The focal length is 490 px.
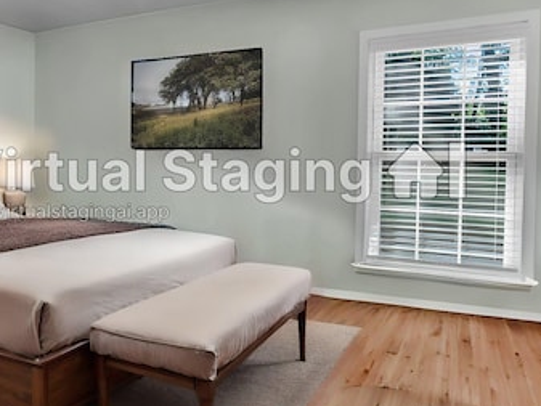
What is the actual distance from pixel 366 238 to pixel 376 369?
1.40 m

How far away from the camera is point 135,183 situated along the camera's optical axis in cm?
492

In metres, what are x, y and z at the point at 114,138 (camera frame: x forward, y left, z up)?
(4.97, 1.66, 0.68)

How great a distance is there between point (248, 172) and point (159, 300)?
236cm

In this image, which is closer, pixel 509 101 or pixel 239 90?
pixel 509 101

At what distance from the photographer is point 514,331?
11.5ft

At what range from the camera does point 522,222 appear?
3641 mm

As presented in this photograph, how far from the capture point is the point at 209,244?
10.4 feet

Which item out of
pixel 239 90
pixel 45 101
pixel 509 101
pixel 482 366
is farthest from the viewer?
pixel 45 101

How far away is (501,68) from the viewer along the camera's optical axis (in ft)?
11.9

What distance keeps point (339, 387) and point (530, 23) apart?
278 centimetres

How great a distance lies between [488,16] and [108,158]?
3.68 m

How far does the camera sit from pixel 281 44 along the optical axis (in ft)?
13.8

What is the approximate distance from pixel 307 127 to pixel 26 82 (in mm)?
3300

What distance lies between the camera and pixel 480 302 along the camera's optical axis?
150 inches

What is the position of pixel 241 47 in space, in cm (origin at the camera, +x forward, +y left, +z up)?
(433, 28, 141)

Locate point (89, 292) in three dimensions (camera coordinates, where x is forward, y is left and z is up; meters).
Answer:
(2.05, 0.79, -0.39)

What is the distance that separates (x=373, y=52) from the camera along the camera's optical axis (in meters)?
3.94

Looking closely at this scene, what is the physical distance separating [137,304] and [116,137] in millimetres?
3132

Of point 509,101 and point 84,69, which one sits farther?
point 84,69

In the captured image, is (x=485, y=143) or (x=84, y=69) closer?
(x=485, y=143)

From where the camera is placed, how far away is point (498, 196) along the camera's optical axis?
371cm

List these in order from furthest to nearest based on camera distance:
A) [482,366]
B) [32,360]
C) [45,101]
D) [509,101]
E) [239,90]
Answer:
1. [45,101]
2. [239,90]
3. [509,101]
4. [482,366]
5. [32,360]
